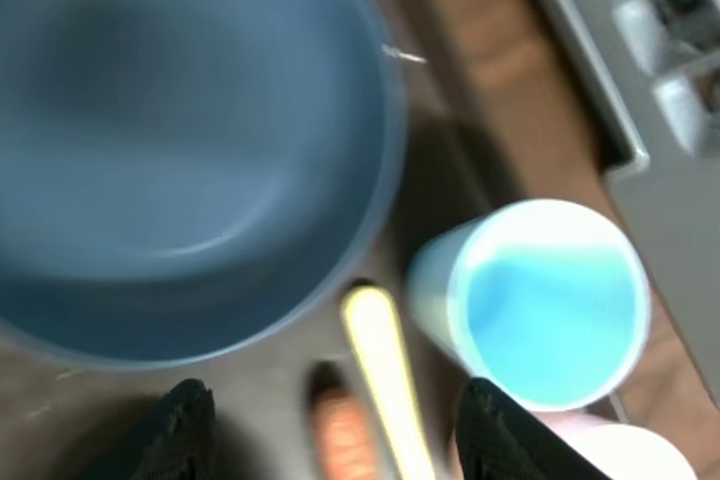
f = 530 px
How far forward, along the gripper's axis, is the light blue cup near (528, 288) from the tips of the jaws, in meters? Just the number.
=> 0.145
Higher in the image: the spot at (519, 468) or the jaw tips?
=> the jaw tips
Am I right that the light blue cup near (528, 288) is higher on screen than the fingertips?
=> yes
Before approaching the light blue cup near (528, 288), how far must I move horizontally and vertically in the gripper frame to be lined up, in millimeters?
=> 96 to the right, 71 down
